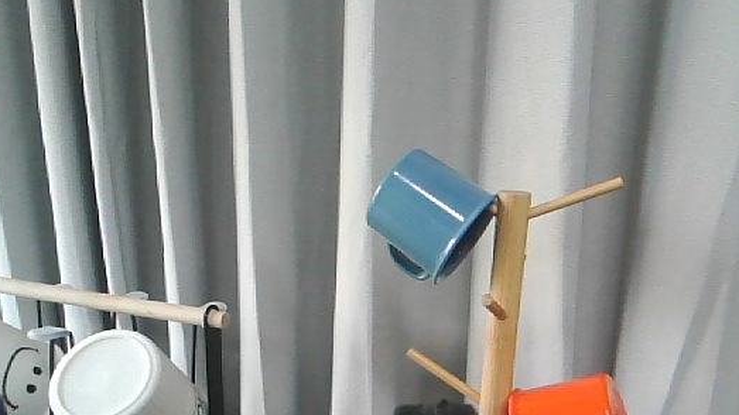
Work out how far the cup at (431, 215) is from the camera's viewpoint. Measure in inches. Tell me briefly.
The depth of the cup at (431, 215) is 18.1 inches.

What's the grasp width for the cup at (431, 215) in inches? Tell me briefly.
The real-world width of the cup at (431, 215) is close to 3.0 inches.

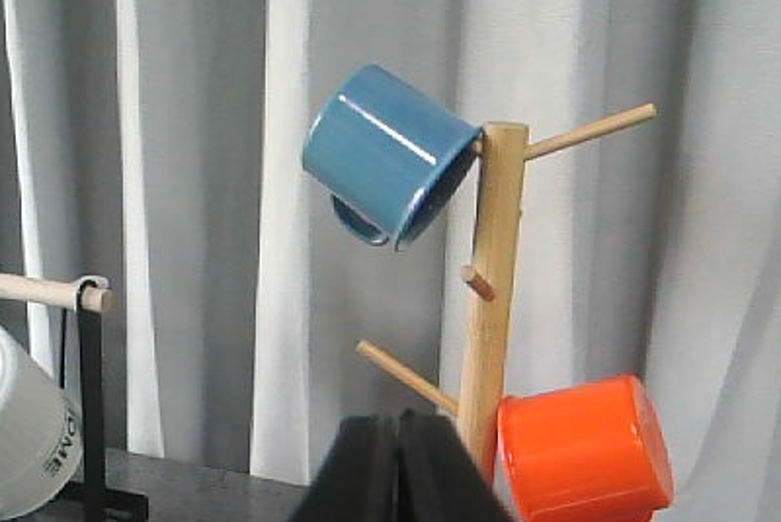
Work out how far the cup at (387, 149) is from the camera's viewpoint. Measure in inches. Tell me briefly.
The depth of the cup at (387, 149) is 18.2 inches.

